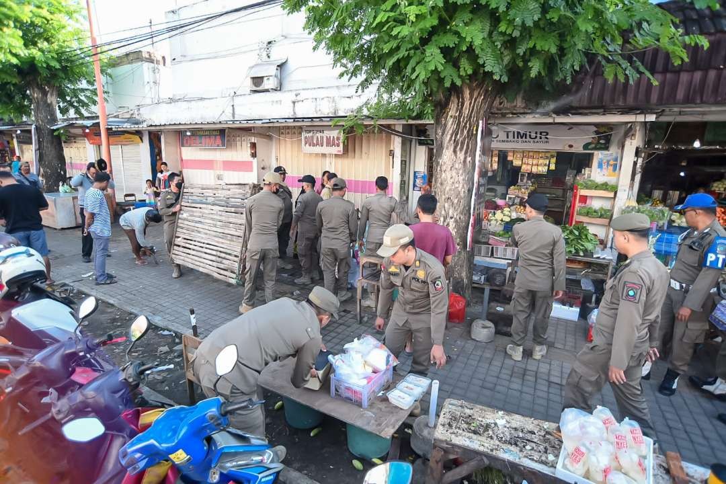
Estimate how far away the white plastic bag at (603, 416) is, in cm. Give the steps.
Opposite edges: (597, 405), (615, 425)
True span: about 18.9 cm
Span in pixels = sqrt((615 - 597)^2 + (425 - 405)^2) = 27 px
Focal length: about 380 px
Distance = focal length * true span / span in pixels = 380 * 18.9 / 27 = 266.0 cm
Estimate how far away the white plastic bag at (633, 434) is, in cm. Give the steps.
Opposite edges: (626, 418), (642, 456)
True span: about 26.6 cm
Span in pixels = sqrt((642 - 626)^2 + (456 - 418)^2) = 41 px
Distance = focal length * true span / span in pixels = 380 * 26.6 / 41 = 246.5 cm
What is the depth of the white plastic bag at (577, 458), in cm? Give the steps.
Opposite edges: (579, 444), (579, 476)
True span: about 19.8 cm
Span in pixels = 476 - 444 = 32 px
Distance = focal length * true span / span in pixels = 380 * 19.8 / 32 = 235.1 cm
